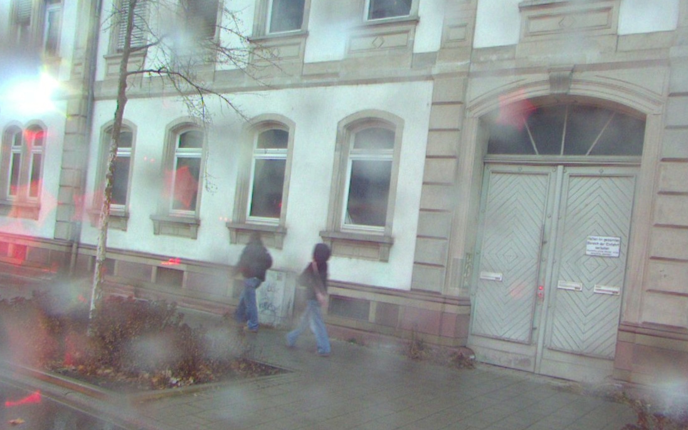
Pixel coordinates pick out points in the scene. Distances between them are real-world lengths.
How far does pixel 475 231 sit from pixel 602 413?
381 centimetres

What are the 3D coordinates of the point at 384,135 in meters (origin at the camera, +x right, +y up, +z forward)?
(0.74, 1.35, 11.09)

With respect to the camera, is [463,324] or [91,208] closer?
[463,324]

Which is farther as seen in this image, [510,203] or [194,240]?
[194,240]

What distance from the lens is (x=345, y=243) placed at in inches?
437

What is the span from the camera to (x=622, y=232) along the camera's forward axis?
8.78 metres

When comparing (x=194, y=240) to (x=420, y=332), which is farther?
(x=194, y=240)

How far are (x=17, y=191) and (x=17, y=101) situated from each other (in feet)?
7.74

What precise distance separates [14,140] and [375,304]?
12773 mm

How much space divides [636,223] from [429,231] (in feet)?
10.3

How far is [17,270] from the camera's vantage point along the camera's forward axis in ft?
55.1

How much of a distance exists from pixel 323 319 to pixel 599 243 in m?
4.22

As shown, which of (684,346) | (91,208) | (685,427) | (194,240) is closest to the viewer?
(685,427)

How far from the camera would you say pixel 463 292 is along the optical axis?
32.2ft

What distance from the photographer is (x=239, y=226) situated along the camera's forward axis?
1250 cm

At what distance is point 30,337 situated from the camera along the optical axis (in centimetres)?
710

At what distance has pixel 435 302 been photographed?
9792 mm

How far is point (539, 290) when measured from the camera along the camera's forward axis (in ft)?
30.9

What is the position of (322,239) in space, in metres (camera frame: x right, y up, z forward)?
(-0.37, -0.44, 11.33)

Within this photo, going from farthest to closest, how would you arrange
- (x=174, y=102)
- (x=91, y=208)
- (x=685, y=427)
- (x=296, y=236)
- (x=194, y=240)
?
1. (x=91, y=208)
2. (x=174, y=102)
3. (x=194, y=240)
4. (x=296, y=236)
5. (x=685, y=427)

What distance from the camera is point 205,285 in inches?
510

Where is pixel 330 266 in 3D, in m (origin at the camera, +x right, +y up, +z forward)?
(-0.19, -0.74, 9.16)

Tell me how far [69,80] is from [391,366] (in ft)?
38.6
